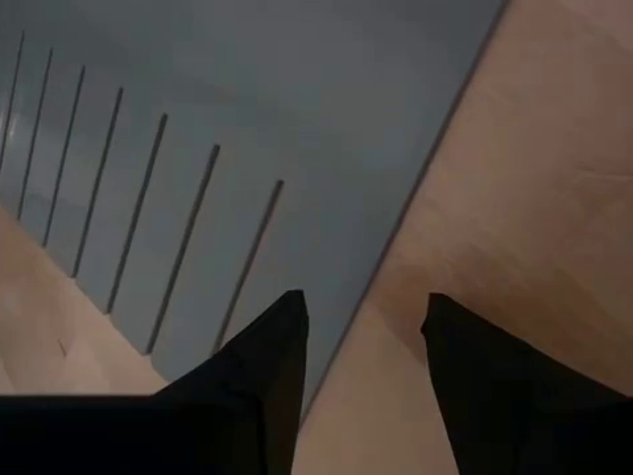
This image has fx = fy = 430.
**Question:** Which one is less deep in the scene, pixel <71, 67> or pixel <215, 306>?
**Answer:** pixel <215, 306>

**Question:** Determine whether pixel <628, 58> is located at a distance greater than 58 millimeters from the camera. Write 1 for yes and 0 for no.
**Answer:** 1

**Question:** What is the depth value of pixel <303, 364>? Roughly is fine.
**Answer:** 93 millimeters

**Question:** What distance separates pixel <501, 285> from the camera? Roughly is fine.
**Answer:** 95 millimeters

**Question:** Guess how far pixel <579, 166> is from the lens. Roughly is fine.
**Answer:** 85 millimeters

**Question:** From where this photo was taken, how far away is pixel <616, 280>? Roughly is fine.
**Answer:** 82 millimeters

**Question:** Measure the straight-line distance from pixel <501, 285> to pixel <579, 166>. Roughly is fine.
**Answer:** 29 millimeters

